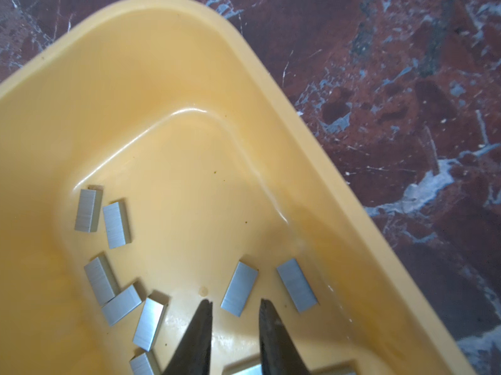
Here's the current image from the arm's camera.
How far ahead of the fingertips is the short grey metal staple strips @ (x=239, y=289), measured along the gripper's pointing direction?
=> That'd be 2.5 cm.
